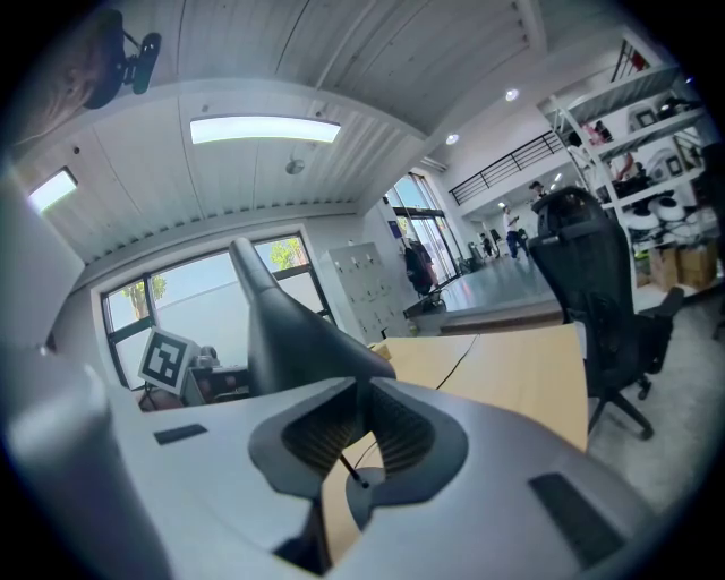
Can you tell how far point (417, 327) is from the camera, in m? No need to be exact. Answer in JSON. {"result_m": 3.0}
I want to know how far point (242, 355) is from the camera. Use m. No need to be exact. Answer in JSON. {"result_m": 2.1}
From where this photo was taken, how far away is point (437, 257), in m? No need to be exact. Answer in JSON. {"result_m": 4.5}
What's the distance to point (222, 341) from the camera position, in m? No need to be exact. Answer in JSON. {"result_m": 2.0}
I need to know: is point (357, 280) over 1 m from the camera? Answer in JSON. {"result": true}
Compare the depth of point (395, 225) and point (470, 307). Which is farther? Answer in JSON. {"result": "point (395, 225)"}
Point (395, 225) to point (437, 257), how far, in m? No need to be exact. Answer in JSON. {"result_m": 1.6}
